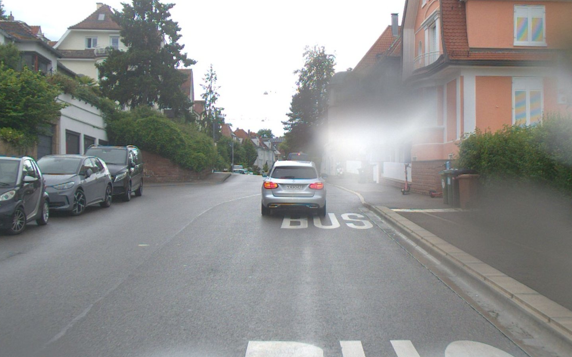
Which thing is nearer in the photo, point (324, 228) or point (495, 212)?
point (324, 228)

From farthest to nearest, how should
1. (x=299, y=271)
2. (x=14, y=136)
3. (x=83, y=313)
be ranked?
(x=14, y=136)
(x=299, y=271)
(x=83, y=313)

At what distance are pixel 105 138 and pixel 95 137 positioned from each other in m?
1.93

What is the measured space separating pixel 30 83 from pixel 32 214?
13627 millimetres

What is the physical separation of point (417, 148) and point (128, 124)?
1762 centimetres

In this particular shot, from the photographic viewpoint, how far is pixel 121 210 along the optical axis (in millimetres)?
18652

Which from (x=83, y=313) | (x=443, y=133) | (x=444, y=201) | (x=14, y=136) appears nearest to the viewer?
(x=83, y=313)

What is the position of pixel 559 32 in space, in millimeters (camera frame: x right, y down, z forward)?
(12217, -6225, 27959)

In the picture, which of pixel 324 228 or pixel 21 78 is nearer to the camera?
pixel 324 228

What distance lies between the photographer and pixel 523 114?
2790 centimetres

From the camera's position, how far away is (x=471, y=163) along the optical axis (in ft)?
62.6

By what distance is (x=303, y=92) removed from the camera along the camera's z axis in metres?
68.6

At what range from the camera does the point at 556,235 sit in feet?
37.6

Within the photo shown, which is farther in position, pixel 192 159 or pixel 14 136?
pixel 192 159

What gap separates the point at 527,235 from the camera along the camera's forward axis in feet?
37.4

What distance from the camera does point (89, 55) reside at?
2560 inches

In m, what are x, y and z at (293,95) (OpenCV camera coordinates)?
(0.83, -9.03, 72.89)

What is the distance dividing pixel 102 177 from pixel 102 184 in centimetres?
20

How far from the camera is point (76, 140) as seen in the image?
3291 cm

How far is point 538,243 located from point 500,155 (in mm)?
6852

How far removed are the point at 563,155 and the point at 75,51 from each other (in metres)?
59.9

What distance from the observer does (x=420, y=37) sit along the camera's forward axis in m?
35.2

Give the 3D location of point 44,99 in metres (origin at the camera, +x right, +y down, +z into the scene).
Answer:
(-9.49, -2.97, 25.54)
